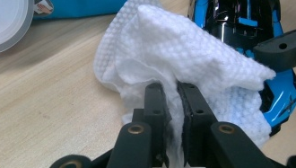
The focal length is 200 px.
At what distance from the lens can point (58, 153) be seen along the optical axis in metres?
0.101

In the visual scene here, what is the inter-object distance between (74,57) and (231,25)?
0.102 metres

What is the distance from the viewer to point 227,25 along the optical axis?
0.383 ft

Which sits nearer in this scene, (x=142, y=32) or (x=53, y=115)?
(x=142, y=32)

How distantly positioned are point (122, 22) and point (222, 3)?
6.9 centimetres

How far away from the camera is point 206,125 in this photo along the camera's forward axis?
0.220ft

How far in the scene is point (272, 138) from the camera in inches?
4.62

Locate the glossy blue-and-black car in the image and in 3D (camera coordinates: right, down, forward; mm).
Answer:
(248, 19), at (60, -39, 115)

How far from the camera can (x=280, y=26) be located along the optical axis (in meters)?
0.132

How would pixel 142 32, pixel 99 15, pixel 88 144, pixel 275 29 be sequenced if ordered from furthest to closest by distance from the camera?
1. pixel 99 15
2. pixel 275 29
3. pixel 88 144
4. pixel 142 32

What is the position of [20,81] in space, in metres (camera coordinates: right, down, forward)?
(-0.077, -0.002, 0.118)

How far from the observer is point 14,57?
0.126 meters

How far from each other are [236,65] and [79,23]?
115 millimetres

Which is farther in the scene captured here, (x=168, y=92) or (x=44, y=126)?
(x=44, y=126)

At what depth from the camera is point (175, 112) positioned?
0.271 feet

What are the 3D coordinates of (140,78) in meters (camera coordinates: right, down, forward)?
(-0.003, -0.002, 0.089)

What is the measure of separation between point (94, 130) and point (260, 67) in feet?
0.296

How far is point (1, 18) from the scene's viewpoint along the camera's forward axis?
0.107 m

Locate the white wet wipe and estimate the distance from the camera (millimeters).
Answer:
(176, 63), 84 millimeters
